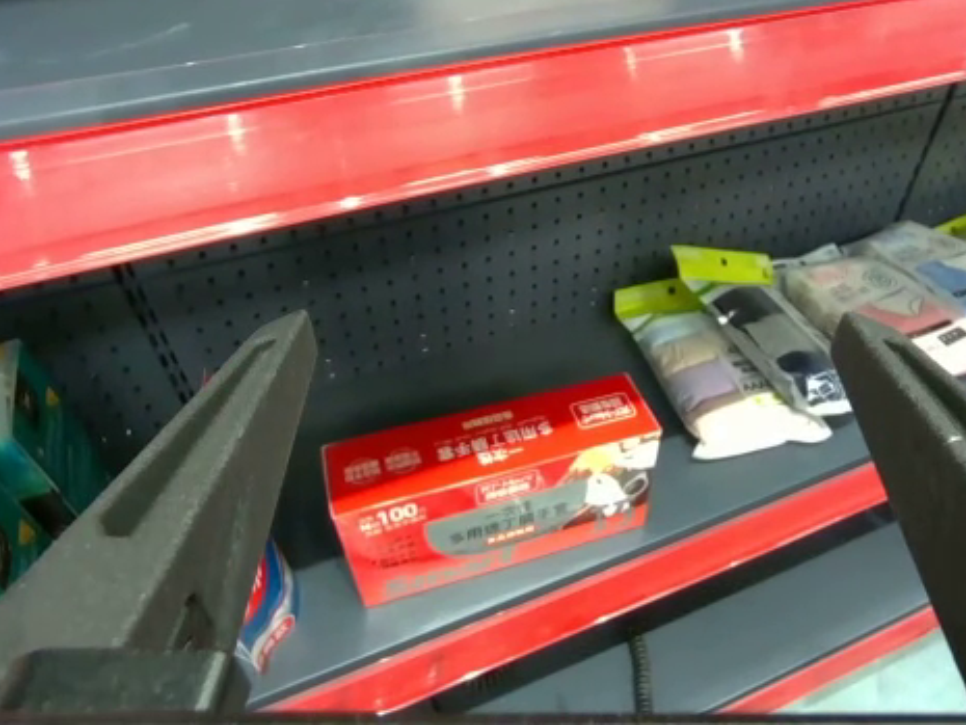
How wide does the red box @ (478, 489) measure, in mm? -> 130 mm, roughly.
